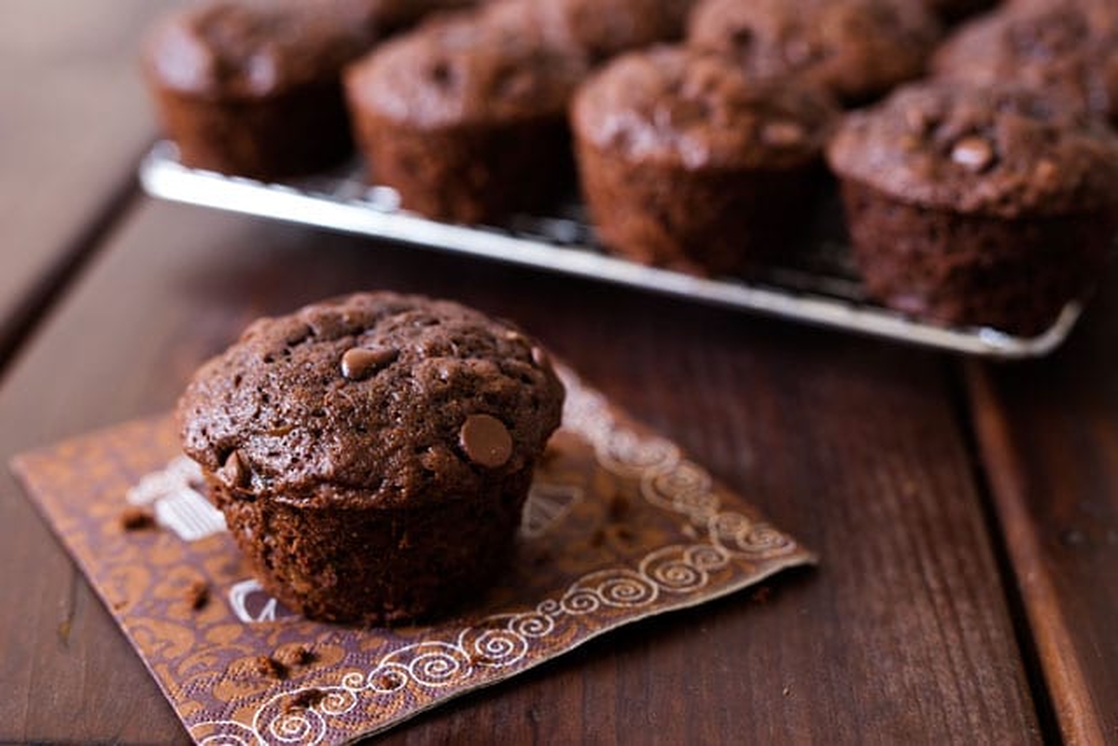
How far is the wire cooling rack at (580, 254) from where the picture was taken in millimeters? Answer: 515 mm
